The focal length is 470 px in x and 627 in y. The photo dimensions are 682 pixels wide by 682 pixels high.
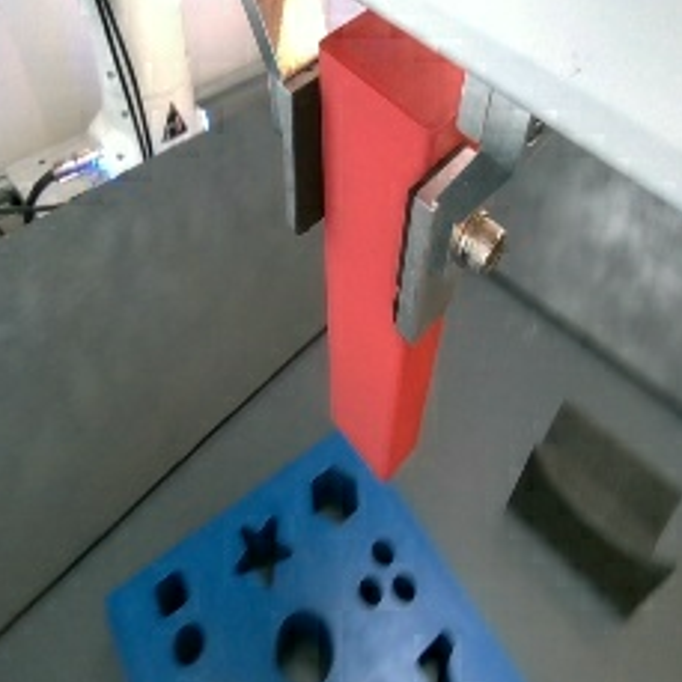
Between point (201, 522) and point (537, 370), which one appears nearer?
point (201, 522)

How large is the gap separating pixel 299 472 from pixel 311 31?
12.29 inches

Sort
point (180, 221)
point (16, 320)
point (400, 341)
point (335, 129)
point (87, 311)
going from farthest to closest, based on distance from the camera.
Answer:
point (180, 221)
point (87, 311)
point (16, 320)
point (400, 341)
point (335, 129)

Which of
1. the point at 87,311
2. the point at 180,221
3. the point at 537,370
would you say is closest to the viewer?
the point at 87,311

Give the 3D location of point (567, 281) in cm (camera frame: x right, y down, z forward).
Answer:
(28.9, -5.7, 59.8)

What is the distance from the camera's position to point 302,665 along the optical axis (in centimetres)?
36.5

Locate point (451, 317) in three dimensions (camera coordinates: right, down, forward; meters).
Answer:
(0.141, -0.023, 0.599)

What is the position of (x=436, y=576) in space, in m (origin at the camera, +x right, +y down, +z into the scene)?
(0.075, 0.139, 0.365)

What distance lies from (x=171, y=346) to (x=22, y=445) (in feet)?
0.454

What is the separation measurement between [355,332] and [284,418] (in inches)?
12.93

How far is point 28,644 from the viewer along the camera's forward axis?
1.194 ft

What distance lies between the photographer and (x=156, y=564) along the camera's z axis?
0.356 m

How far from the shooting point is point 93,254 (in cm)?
41.7

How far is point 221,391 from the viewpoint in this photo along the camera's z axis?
1.591ft

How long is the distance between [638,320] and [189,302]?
51.7cm

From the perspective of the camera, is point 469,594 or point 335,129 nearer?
point 335,129

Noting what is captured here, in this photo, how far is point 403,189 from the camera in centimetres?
12.7

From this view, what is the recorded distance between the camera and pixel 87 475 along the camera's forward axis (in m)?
0.406

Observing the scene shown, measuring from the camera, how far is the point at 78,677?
1.162ft

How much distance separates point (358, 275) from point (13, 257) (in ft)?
1.163

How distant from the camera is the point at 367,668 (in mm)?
326

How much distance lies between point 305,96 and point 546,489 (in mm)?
370
